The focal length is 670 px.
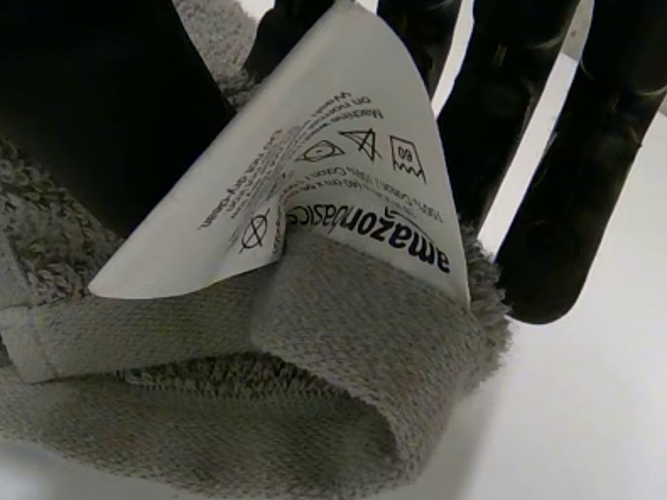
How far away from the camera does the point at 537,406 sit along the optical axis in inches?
8.46

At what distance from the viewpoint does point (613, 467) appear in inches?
8.30

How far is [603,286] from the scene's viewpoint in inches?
11.59

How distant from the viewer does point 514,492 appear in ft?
0.601

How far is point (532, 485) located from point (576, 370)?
0.210 feet

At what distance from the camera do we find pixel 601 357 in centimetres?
25.3

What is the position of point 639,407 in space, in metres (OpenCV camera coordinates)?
(0.112, 0.058, 0.240)

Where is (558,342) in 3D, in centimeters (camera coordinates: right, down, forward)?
(8.4, 3.4, 24.7)

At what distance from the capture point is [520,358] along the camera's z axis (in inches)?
9.03

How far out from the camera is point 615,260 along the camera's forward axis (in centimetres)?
32.0

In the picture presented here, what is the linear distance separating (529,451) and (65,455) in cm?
13.3

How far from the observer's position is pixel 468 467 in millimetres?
182

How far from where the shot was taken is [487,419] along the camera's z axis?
0.656ft

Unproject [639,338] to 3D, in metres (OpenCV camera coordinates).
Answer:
(0.128, 0.037, 0.277)
